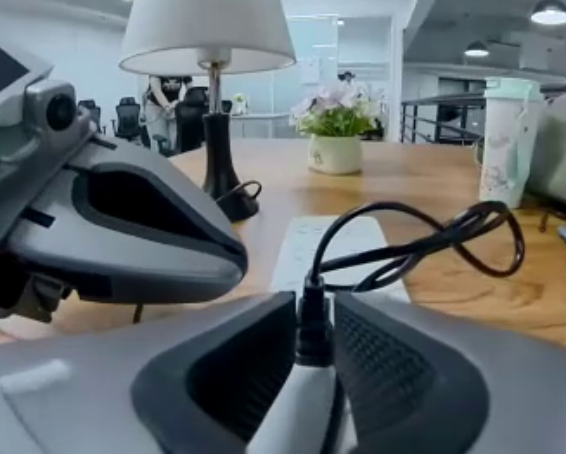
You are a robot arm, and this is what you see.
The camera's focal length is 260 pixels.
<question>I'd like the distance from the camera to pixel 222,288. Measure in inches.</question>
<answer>4.9</answer>
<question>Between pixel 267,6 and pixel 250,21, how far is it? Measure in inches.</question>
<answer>1.3</answer>
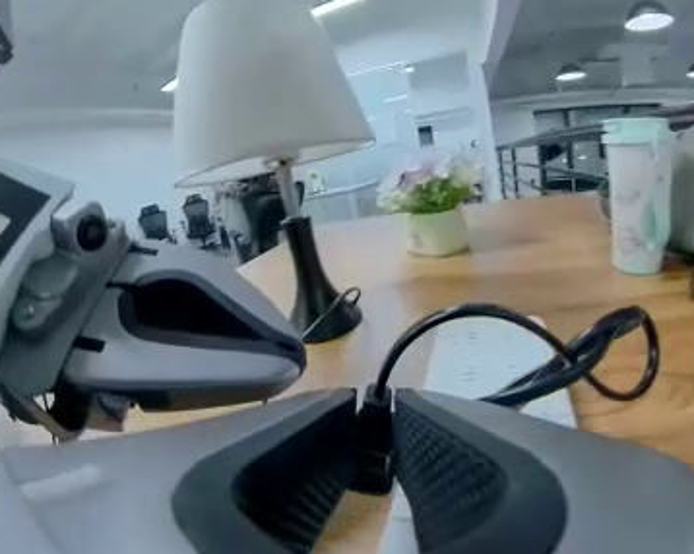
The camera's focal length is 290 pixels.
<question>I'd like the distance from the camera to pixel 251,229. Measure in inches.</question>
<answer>91.7</answer>
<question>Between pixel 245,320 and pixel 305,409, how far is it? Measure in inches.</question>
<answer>2.3</answer>
